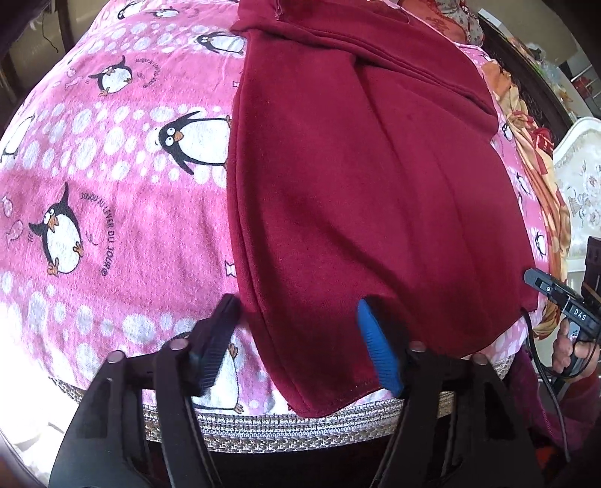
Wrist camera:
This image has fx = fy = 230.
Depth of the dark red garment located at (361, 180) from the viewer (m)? 0.141 metres
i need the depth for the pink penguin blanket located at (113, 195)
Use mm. 105 millimetres
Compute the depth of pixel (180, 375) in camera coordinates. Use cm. 5.9 centimetres
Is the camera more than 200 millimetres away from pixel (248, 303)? no
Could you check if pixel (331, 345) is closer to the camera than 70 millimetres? no
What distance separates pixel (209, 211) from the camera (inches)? 4.8 inches
